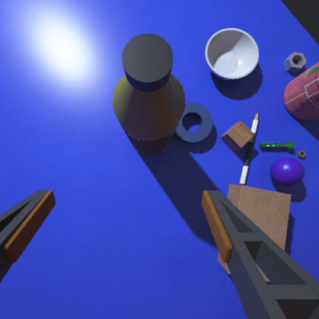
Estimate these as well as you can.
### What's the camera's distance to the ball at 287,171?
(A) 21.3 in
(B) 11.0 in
B

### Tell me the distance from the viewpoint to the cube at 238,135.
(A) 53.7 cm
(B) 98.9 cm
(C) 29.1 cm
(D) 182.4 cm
C

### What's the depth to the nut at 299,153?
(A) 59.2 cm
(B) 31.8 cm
B

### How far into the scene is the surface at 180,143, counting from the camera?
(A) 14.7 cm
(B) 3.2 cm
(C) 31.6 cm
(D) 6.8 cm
C

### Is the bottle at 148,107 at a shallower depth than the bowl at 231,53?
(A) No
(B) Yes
B

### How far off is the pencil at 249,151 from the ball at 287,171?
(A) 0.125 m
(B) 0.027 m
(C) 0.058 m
C

